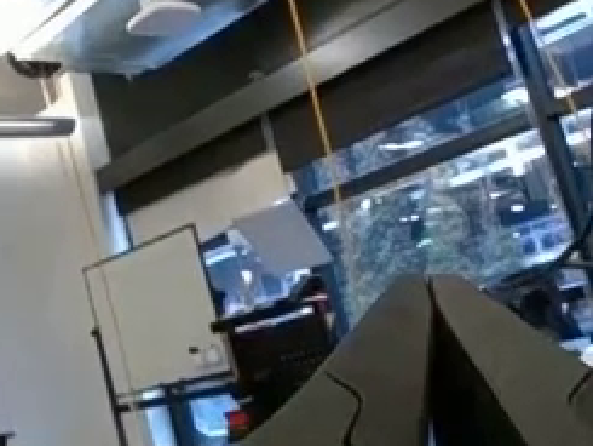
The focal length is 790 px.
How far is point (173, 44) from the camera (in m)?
4.343
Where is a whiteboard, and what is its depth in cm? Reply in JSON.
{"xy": [151, 299], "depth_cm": 443.0}
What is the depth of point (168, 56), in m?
4.483
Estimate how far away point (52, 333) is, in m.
4.522
